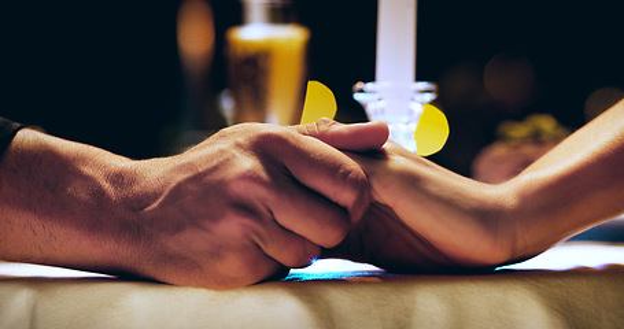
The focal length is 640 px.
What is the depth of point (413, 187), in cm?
35.4
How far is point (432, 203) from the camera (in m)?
0.35
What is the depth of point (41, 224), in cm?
34.3
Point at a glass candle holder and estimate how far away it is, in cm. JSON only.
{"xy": [397, 106], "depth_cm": 53.7}
